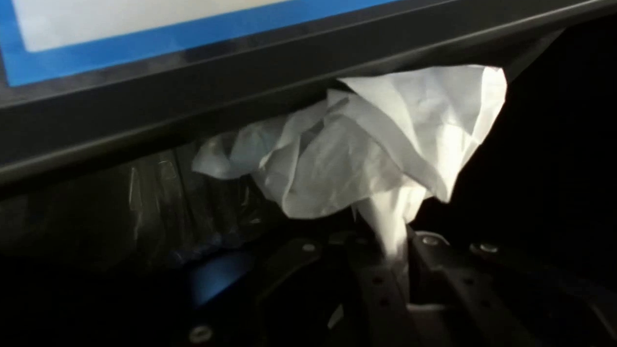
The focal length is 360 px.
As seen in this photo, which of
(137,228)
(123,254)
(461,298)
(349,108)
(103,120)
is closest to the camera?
(461,298)

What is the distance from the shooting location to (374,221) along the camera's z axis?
0.13m

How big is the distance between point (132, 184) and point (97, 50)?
281 mm

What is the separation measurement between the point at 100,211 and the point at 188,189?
0.625ft

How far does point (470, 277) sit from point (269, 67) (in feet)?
0.31

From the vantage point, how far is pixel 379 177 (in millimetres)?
132

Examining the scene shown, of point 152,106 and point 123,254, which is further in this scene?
point 123,254

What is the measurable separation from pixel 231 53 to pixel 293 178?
0.05m

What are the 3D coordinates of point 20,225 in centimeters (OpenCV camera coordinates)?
(-15.1, 2.7, 18.8)

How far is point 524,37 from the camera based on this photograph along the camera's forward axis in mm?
171

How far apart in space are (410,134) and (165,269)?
40.5 centimetres

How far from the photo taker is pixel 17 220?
0.603ft

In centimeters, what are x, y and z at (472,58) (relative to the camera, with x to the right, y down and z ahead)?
(7.6, -5.3, 16.5)

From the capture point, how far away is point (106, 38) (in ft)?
0.39

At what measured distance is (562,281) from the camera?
0.316ft

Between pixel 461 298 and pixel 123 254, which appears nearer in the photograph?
pixel 461 298

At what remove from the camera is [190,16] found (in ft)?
0.42

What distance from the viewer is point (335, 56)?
0.14 meters

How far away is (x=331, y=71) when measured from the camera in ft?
0.44

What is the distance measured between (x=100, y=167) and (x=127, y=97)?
26mm

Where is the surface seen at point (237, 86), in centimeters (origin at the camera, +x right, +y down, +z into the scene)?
(-2.5, -3.0, 12.4)

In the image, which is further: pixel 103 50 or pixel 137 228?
pixel 137 228

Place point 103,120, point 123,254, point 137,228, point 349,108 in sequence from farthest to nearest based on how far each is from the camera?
1. point 137,228
2. point 123,254
3. point 349,108
4. point 103,120
